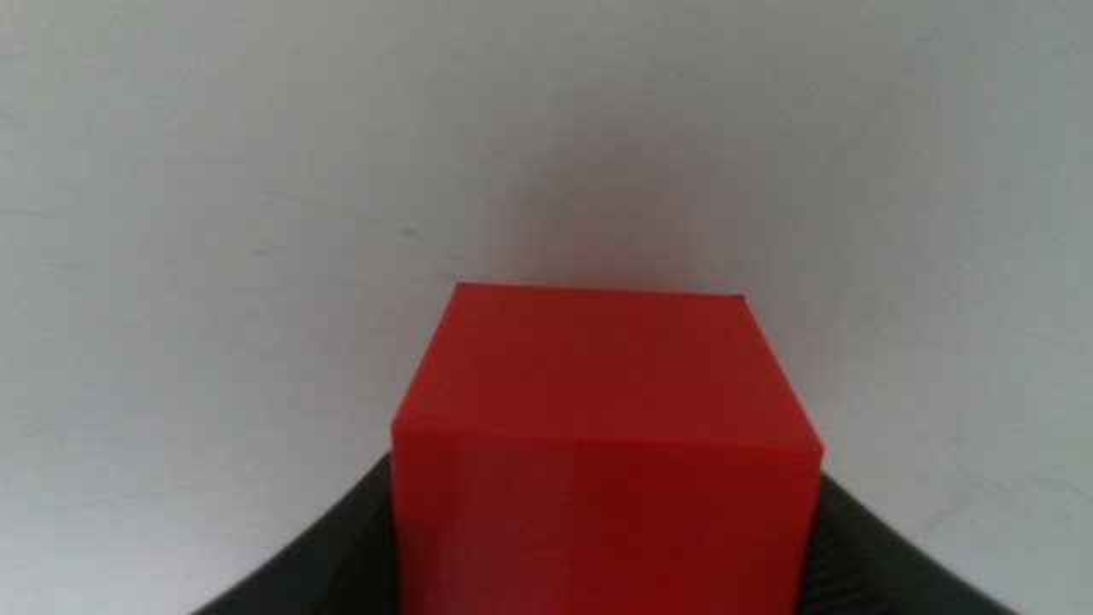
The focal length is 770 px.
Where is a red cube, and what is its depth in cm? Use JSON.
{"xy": [602, 448], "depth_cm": 9.6}
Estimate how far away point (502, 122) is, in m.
0.137
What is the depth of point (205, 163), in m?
0.140
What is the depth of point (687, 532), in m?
0.098
